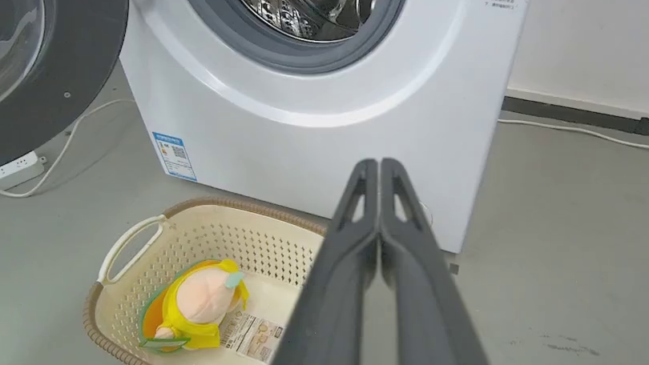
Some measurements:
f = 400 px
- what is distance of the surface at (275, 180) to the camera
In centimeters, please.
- About 72.4 centimeters.
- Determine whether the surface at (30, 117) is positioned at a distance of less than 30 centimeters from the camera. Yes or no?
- No
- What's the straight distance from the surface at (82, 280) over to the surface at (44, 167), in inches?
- It's about 15.3 inches.
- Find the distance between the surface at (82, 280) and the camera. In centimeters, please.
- Roughly 72.1 centimeters from the viewpoint.
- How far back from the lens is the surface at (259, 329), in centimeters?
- It's about 62.4 centimeters away.
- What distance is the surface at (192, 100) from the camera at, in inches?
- The surface at (192, 100) sits about 26.4 inches away.
